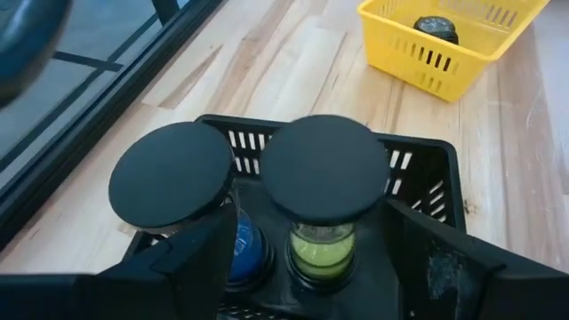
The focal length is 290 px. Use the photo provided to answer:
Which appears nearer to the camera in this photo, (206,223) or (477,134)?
(206,223)

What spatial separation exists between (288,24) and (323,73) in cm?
9.7

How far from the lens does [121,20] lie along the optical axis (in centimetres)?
209.0

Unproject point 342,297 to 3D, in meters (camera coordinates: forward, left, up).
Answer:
(0.167, -0.033, -0.079)

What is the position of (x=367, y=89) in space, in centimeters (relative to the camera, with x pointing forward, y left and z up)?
(26.4, -7.5, 6.8)

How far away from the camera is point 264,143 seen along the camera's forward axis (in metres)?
0.190

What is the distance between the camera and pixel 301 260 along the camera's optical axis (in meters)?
0.155

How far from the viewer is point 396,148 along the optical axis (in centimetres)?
16.6

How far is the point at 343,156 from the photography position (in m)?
0.102

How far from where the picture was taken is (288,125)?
11.2cm

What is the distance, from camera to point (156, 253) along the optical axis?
2.58 inches

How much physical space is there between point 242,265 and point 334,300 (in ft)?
0.192

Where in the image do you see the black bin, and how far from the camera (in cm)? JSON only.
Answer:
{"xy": [427, 169], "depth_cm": 16.8}

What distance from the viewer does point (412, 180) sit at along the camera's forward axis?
0.178m

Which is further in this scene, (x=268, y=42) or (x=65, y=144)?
(x=268, y=42)

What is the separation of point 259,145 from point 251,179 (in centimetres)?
3.6

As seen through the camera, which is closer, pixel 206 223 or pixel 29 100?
pixel 206 223

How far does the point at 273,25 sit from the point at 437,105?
205 mm
